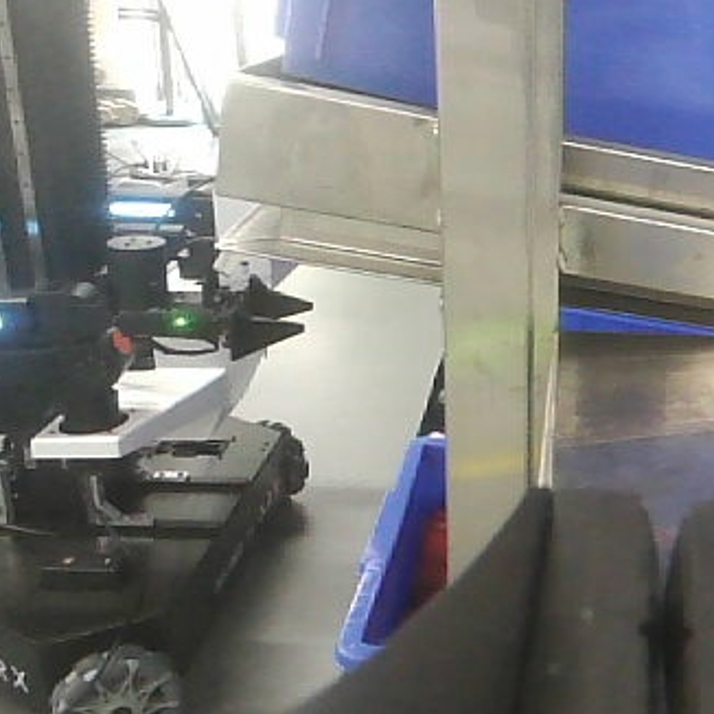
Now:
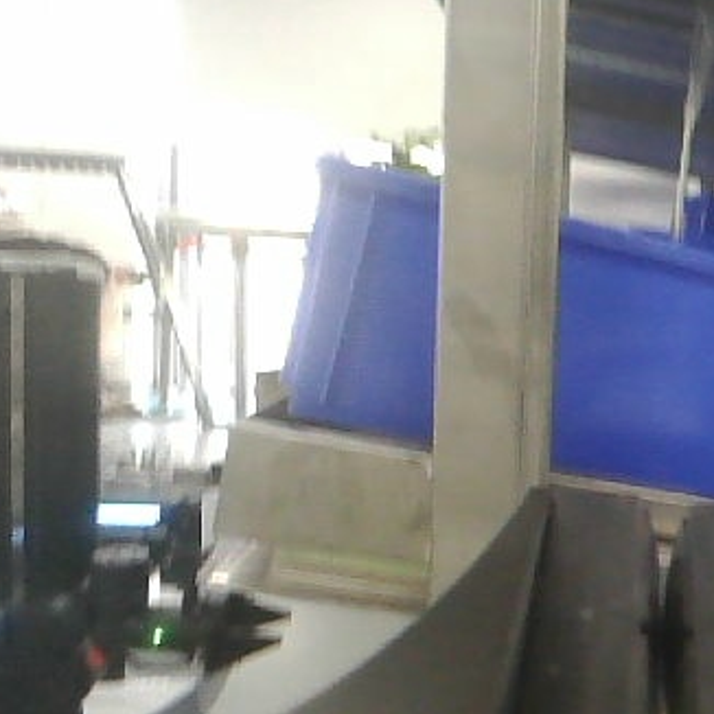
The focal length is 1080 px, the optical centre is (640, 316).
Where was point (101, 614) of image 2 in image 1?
[123, 301]
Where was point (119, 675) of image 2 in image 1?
[148, 363]
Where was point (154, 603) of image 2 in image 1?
[174, 290]
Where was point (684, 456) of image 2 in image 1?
[703, 126]
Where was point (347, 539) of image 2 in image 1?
[354, 202]
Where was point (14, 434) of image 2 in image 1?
[12, 121]
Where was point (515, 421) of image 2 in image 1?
[524, 73]
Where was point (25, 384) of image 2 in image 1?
[16, 68]
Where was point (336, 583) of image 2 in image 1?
[346, 247]
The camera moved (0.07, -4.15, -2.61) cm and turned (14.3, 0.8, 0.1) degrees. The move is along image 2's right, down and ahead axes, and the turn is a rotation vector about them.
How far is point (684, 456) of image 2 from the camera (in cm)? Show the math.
Match in image 1: (703, 126)
Lens distortion: small
Without the rotation = (703, 126) rotated by (-14.3, -0.8, -0.1) degrees = (687, 398)
Parallax in y = 398 - 456 = -58 px
Pixels from centre = 398 - 316 = 82 px
Depth = (focal length * move down - pixels from centre * move ahead) / parallax = (1080 * (-4.15) - 82 * (-2.61)) / (-58) = (-4482 - (-214.02)) / (-58) = -4267.98 / (-58) = 73.6 cm
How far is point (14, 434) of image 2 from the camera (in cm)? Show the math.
Match in image 1: (12, 121)
Lens distortion: too large to triangulate
Depth ~ 113.8 cm
